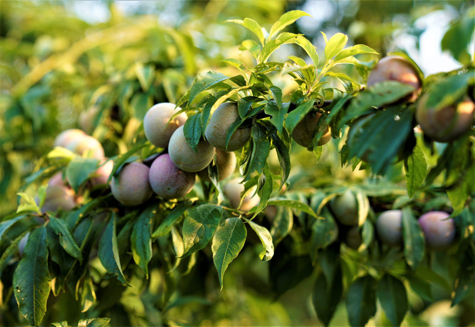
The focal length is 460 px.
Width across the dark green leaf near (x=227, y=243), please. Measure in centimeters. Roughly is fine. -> 3
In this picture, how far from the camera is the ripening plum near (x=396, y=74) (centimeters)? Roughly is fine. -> 38
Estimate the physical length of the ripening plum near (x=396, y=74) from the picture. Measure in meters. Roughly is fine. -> 0.04
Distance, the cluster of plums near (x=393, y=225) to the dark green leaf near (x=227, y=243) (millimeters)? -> 245
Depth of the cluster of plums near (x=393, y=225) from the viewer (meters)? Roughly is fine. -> 0.56
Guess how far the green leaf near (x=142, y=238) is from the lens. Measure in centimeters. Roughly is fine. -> 47
